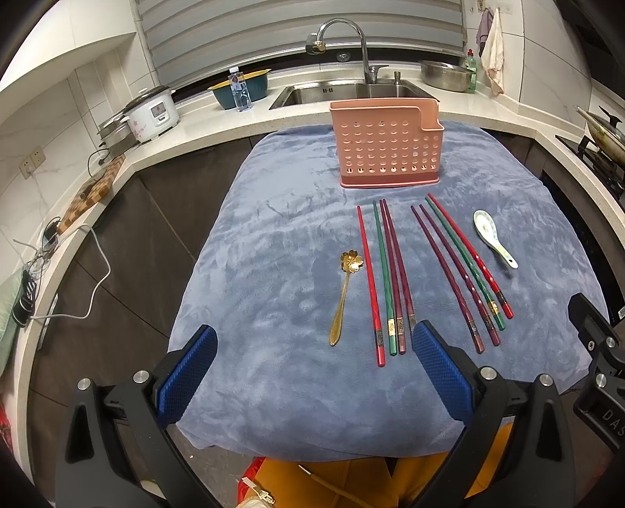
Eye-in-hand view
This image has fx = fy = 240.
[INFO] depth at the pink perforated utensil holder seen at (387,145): 340 millimetres
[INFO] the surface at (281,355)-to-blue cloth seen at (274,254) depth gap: 88 millimetres
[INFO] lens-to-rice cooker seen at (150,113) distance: 732 millimetres
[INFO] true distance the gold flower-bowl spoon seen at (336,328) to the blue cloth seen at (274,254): 137 millimetres
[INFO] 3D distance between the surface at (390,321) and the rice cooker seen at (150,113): 1148 millimetres
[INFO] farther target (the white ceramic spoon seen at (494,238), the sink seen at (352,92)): the sink
